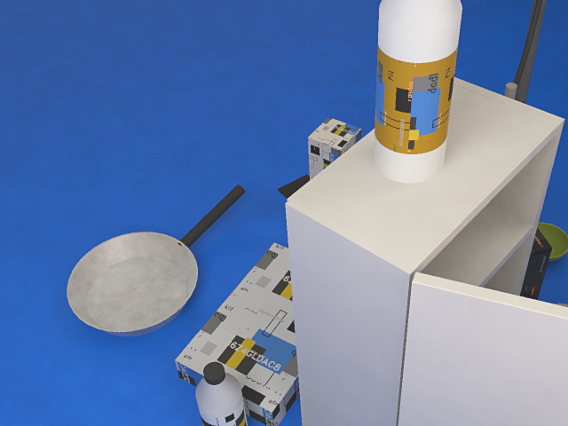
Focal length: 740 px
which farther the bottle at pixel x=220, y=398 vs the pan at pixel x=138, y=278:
The pan.
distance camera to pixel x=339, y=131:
133.1 cm.
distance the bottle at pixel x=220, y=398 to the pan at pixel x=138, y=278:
41.9 cm.
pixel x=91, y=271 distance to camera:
138.3 cm.
